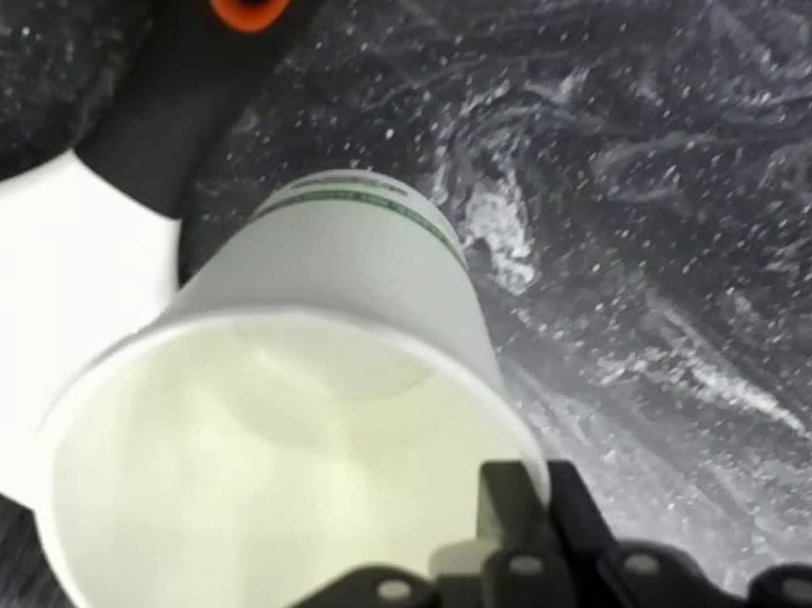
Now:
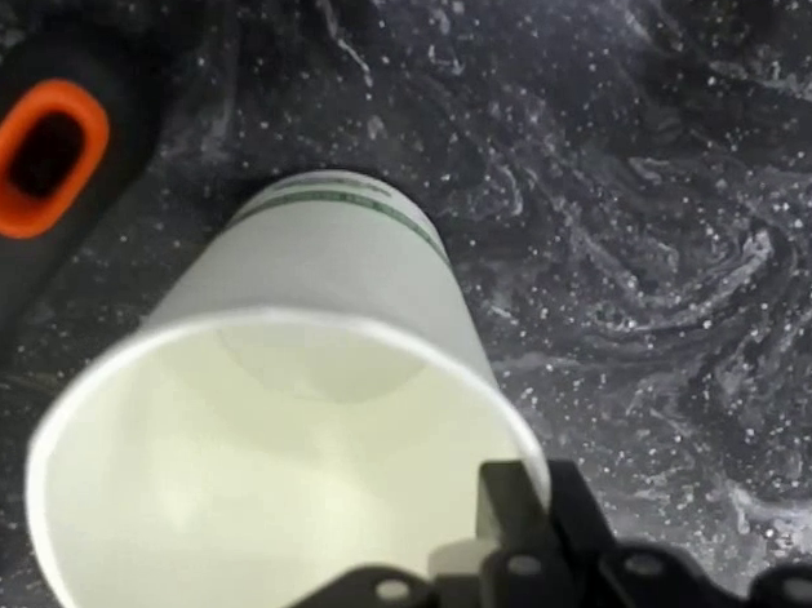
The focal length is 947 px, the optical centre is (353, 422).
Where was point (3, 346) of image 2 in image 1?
[214, 155]
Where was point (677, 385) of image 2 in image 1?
[808, 156]
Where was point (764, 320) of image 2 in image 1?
out of view
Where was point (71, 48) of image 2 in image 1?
out of view
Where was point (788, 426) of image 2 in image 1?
out of view
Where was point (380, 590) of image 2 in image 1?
on the gripper
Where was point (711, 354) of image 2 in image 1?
out of view
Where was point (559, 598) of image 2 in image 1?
on the gripper
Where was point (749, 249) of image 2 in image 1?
out of view
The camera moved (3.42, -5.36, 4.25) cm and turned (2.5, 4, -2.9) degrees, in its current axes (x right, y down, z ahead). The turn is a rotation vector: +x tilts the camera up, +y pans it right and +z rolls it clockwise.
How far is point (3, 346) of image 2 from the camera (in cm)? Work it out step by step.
In image 1: (214, 155)
Lens distortion: small
Without the rotation = (214, 155) rotated by (-2.5, -4, 2.9) degrees = (160, 188)
Disparity in y = 188 − 346 = -158 px
Pixels from centre = 188 − 422 = -234 px
Depth = (focal length × move down − pixels from centre × move ahead) / disparity = (947 × (-5.36) − (-234) × 4.25) / (-158) = (-5075.92 − (-994.5)) / (-158) = -4081.42 / (-158) = 25.8 cm
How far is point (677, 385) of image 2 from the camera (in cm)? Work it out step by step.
In image 1: (808, 156)
Lens distortion: small
Without the rotation = (808, 156) rotated by (-2.5, -4, 2.9) degrees = (736, 228)
Disparity in y = 228 − 385 = -157 px
Pixels from centre = 228 − 422 = -194 px
Depth = (focal length × move down − pixels from centre × move ahead) / disparity = (947 × (-5.36) − (-194) × 4.25) / (-157) = (-5075.92 − (-824.5)) / (-157) = -4251.42 / (-157) = 27.1 cm
